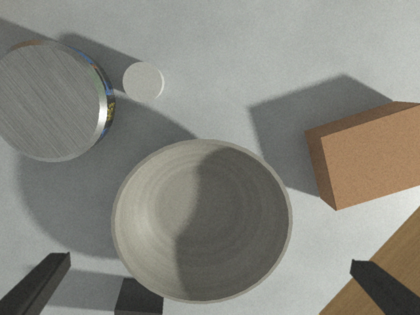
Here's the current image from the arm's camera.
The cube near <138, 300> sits 24.2 cm from the camera.
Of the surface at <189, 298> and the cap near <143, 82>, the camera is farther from the surface at <189, 298>.
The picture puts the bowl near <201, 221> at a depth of 25.4 cm.
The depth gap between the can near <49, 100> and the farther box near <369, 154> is 4.0 cm.
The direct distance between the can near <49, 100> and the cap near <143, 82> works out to 6.5 cm.
